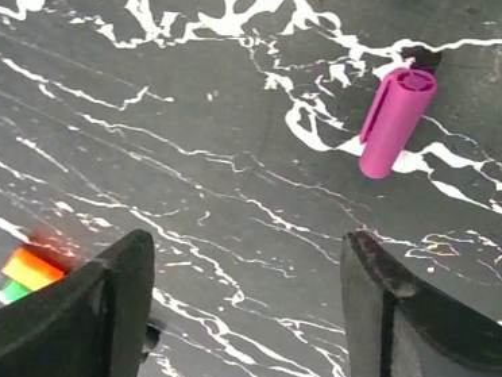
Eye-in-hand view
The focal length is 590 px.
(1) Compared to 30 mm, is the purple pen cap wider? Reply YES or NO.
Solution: NO
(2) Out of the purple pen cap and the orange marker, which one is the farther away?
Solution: the orange marker
